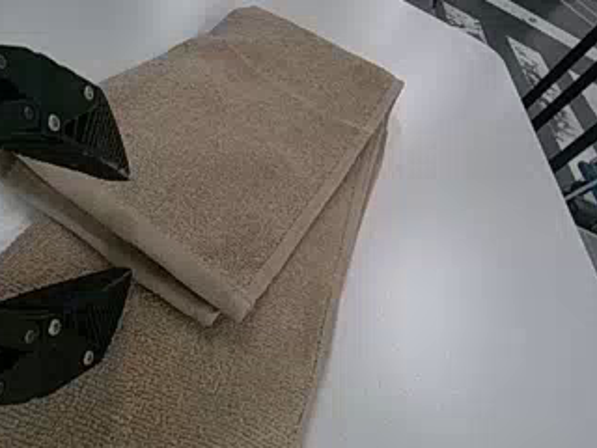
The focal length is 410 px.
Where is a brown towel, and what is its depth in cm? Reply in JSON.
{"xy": [252, 112], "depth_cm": 30.0}
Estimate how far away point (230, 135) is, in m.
0.276
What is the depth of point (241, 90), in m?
0.311
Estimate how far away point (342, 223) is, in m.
0.279
